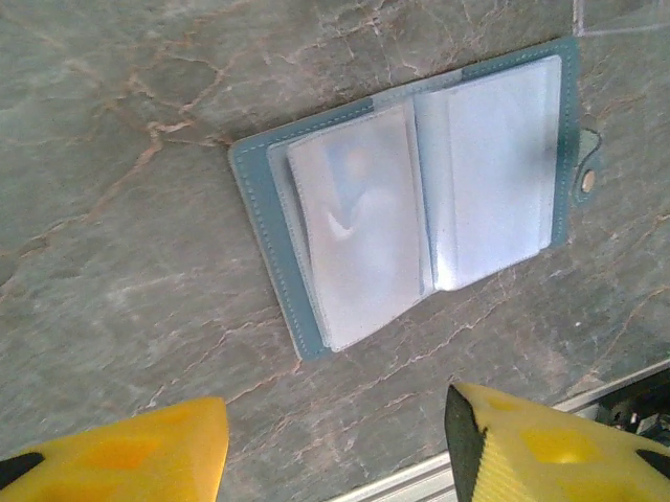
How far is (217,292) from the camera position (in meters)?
0.175

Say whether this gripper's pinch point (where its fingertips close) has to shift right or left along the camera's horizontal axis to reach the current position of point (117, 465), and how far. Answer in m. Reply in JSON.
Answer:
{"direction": "left", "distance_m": 0.038}

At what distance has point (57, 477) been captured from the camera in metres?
0.060

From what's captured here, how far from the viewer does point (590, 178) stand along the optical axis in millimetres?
221

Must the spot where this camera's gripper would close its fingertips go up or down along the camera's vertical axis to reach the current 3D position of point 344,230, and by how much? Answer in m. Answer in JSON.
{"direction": "up", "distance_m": 0.043}

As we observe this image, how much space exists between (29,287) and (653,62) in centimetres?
29.4

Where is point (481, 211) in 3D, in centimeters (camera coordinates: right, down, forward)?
(7.0, -1.9, 19.1)

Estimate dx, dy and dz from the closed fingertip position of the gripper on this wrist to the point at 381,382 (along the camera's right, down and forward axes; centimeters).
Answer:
(2.8, 3.9, 14.0)

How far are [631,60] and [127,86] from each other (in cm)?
22.4

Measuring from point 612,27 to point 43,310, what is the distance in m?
0.268

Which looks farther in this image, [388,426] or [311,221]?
[388,426]

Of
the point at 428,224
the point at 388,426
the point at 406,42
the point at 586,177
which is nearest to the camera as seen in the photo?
the point at 406,42

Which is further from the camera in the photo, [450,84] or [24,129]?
[450,84]

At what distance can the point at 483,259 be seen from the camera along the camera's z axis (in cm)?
20.4

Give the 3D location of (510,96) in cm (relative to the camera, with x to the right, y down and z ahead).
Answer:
(7.7, -6.6, 17.4)

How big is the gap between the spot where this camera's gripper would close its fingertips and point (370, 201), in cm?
9.3

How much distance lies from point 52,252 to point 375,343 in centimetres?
15.1

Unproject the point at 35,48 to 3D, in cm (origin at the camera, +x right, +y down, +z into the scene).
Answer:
(-8.7, -6.0, 12.1)

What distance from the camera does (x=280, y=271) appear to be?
0.170m

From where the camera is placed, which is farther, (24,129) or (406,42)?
(406,42)

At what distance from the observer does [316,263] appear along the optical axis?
0.170m

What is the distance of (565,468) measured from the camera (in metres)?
0.058

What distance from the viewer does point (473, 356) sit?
0.252m

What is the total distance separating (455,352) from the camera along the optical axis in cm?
24.5

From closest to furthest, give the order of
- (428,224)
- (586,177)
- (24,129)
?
(24,129)
(428,224)
(586,177)

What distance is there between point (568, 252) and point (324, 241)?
0.162 m

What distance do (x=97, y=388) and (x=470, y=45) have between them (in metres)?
0.212
